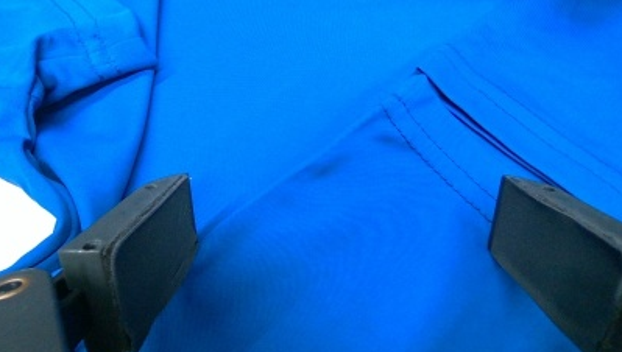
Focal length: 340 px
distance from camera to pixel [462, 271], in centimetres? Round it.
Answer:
9
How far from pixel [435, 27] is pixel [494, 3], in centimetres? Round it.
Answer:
3
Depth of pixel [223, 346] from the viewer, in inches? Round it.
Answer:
3
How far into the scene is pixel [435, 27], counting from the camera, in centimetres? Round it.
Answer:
15
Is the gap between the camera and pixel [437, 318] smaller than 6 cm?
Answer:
no
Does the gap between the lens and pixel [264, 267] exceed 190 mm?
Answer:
no
